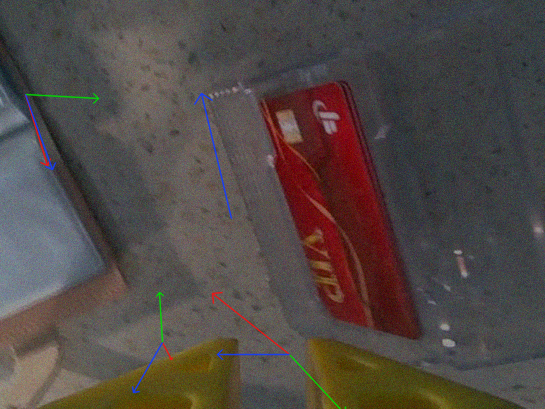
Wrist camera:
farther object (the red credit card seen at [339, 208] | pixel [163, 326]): pixel [163, 326]
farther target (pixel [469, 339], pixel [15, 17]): pixel [469, 339]
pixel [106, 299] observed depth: 20.6 cm
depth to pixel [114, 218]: 20.5 cm
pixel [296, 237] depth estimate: 20.6 cm
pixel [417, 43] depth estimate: 18.6 cm
